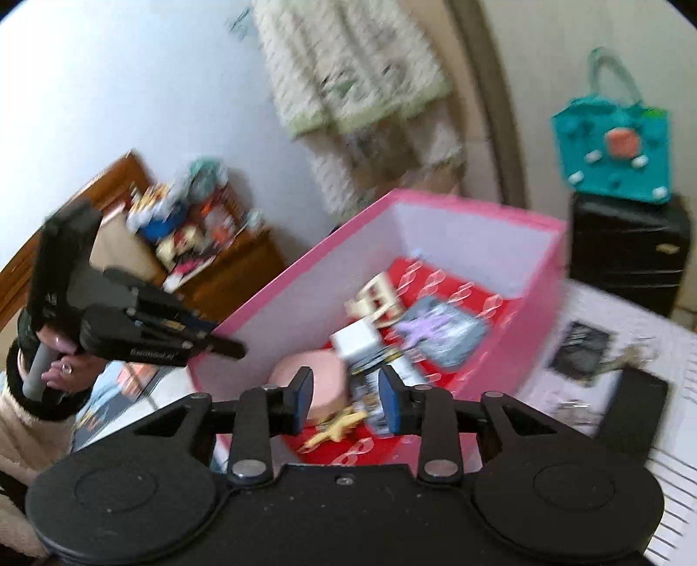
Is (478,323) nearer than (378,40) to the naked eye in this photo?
Yes

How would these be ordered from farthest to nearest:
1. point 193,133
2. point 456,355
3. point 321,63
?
point 193,133
point 321,63
point 456,355

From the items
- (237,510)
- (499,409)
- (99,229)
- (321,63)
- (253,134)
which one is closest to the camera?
(237,510)

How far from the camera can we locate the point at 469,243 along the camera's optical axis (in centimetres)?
31.6

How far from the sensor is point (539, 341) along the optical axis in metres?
0.257

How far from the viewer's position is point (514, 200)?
1023 mm

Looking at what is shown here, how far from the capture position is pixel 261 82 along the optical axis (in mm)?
1221

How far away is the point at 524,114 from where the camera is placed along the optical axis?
0.734m

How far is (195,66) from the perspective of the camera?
3.374ft

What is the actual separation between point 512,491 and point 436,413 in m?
0.035

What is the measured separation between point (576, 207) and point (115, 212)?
62.29 inches

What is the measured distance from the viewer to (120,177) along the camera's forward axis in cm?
107.1

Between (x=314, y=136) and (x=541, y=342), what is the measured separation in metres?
0.896

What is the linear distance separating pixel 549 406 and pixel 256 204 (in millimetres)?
1502

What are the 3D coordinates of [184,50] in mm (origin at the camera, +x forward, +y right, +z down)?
(961, -699, -1092)

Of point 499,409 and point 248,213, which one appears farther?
point 248,213

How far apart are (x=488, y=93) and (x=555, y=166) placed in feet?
0.991

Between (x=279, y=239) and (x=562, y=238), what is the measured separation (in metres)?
1.518

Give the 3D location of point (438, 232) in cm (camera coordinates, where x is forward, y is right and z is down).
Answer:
(34.5, 10.3, -7.7)

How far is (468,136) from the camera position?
1.066 meters

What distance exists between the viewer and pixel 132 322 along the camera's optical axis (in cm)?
20.3

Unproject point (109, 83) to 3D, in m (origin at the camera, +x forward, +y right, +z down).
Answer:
(0.870, -1.010, -0.936)

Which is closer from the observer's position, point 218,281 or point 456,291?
point 456,291
